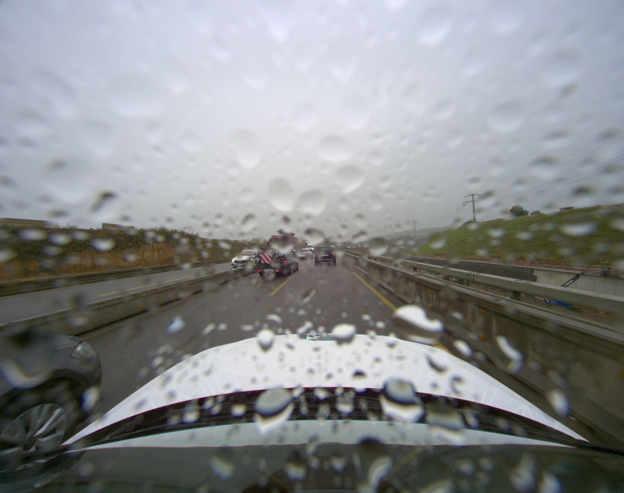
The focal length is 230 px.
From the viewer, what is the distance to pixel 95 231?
22773 mm

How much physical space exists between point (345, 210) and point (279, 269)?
838 inches

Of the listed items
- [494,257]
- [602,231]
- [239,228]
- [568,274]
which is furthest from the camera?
[494,257]

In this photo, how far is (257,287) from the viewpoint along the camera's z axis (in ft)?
29.3

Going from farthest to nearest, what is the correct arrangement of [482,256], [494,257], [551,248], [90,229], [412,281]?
[482,256] > [494,257] > [551,248] > [90,229] > [412,281]

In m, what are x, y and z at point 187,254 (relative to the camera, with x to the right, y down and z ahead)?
(-16.77, 1.25, 30.49)

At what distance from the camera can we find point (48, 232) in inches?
774

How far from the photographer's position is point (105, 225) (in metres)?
25.4

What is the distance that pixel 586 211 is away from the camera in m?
55.4

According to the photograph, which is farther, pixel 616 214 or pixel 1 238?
pixel 616 214

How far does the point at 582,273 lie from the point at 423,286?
148 feet

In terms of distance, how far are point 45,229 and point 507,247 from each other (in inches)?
3362

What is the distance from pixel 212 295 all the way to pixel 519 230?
84.9m

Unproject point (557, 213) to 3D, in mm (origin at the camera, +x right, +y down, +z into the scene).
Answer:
(66764, -8583, 64746)

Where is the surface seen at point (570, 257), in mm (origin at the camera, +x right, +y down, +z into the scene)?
(43943, 2114, 40298)

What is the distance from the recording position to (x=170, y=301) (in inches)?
273

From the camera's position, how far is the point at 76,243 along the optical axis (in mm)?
20499

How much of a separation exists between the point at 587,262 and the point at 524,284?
5352 centimetres

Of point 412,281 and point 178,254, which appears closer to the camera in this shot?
point 412,281

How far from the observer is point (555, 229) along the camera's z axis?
177ft

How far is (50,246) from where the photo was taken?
1876 centimetres

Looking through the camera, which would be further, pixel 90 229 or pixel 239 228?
pixel 90 229

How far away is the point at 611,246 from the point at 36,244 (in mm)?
71886
